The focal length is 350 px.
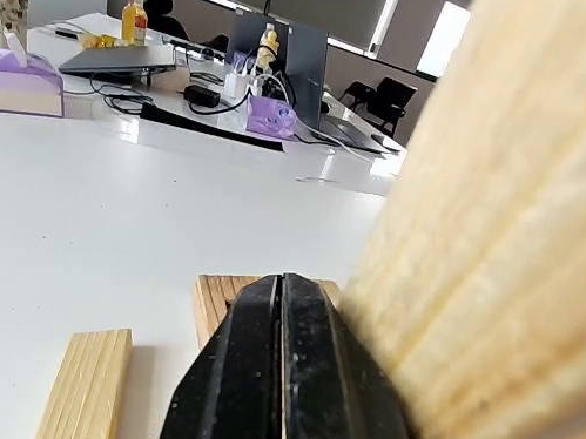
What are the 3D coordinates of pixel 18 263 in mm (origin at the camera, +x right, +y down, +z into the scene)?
(-211, 34, 261)

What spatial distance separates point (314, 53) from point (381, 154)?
0.328 metres

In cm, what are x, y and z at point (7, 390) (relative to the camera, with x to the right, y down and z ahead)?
(-15.7, 9.3, 17.8)

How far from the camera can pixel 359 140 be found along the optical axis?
1089mm

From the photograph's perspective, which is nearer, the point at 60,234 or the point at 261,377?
the point at 261,377

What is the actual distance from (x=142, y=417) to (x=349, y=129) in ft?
3.634

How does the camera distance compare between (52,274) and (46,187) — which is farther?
(46,187)

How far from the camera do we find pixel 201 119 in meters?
0.767

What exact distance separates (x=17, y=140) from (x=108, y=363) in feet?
1.245

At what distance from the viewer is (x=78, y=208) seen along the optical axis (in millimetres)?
351

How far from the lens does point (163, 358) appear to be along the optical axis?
0.229 metres

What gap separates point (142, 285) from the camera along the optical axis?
11.22 inches

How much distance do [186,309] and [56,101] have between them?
0.434 meters

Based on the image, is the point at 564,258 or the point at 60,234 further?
the point at 60,234

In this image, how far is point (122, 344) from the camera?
0.206 meters

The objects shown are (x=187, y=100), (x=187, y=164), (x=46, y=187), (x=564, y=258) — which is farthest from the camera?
(x=187, y=100)

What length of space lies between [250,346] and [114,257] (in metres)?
0.281

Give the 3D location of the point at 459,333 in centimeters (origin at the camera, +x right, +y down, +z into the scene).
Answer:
(2.8, 1.9, 6.0)

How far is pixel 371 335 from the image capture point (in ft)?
0.238

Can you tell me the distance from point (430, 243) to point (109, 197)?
1.287 feet

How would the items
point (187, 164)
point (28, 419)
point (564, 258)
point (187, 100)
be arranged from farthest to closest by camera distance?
point (187, 100) > point (187, 164) > point (28, 419) > point (564, 258)

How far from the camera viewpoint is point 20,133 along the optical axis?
0.454m

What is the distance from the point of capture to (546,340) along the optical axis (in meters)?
0.052
